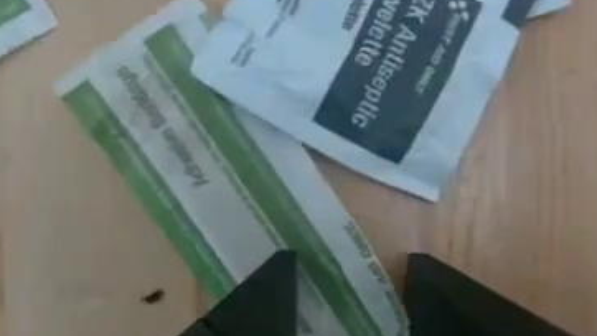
what depth is the spot at (490,84) at
Measure in m. A rough figure will do.
Answer: approx. 0.09 m
What's the depth to the spot at (528,106) in m? A rough figure will do.
Answer: approx. 0.09 m
Work out how far the spot at (98,224) is from the camera's viewpoint. Measure in m. A rough figure will do.
Answer: approx. 0.09 m
In three-dimensional space, how far apart are the spot at (515,129) and the spot at (490,84) in m? A rough figure will do.
Answer: approx. 0.01 m
distance from camera to the spot at (564,81) in m? A rough figure will do.
Answer: approx. 0.09 m
The spot at (508,65): more than 0.2 m from the lens or not? Reply YES or NO.
Answer: NO
Looking at this photo, what's the depth of the spot at (515,129) in m? A rough figure will do.
Answer: approx. 0.09 m
Straight-line distance, the spot at (564,81) to the spot at (403,239) in m? A rough figure will do.
Answer: approx. 0.04 m
